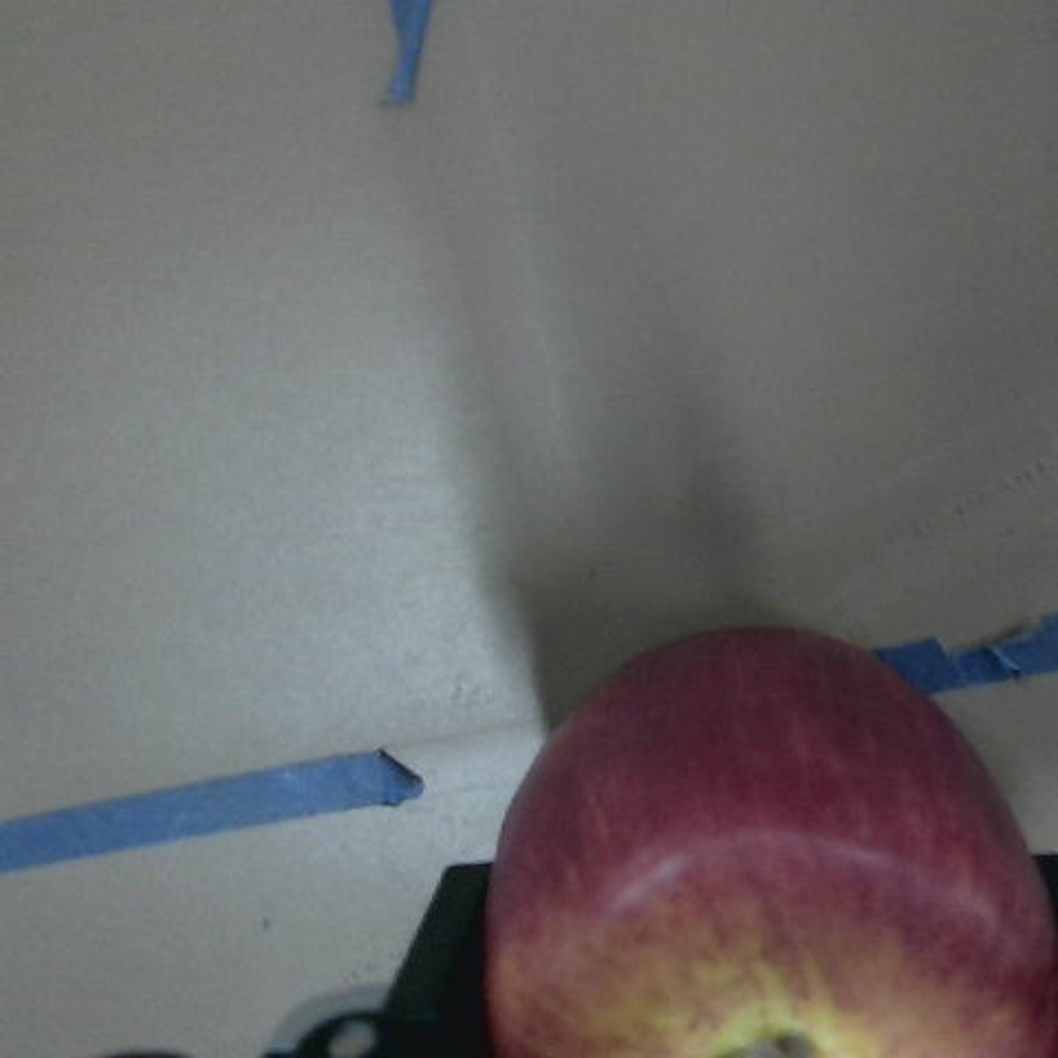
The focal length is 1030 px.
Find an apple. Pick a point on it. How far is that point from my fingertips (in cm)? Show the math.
Where the fingertips would meet: pixel (749, 898), depth ~ 16.0 cm
Apple: pixel (761, 858), depth ~ 10.4 cm
Forward = object depth - fingertip depth = 10.4 - 16.0 = -5.6 cm
Right of the fingertips ~ -0.3 cm
Down from the fingertips ~ -2.4 cm
Distance = sqrt(forward**2 + right**2 + down**2) = sqrt((-5.6)**2 + (-0.3)**2 + (-2.4)**2) = 6.1 cm
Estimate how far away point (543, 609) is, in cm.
15.7
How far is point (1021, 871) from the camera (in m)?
0.112
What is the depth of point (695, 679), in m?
0.129
